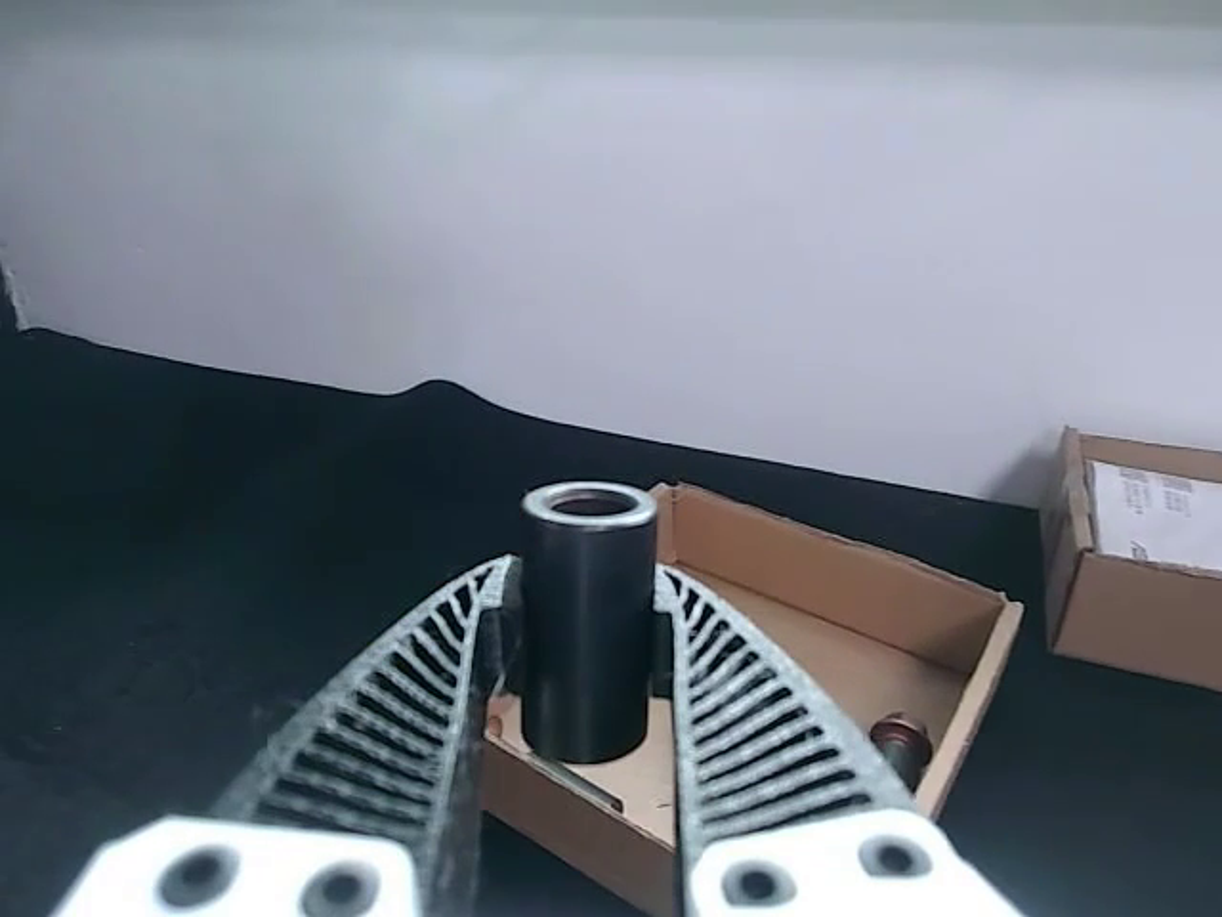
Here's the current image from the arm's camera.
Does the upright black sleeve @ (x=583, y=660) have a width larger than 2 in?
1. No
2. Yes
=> 1.
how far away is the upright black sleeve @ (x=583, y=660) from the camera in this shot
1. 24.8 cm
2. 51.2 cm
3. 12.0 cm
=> 3.
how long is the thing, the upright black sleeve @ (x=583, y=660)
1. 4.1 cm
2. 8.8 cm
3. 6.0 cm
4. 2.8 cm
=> 1.
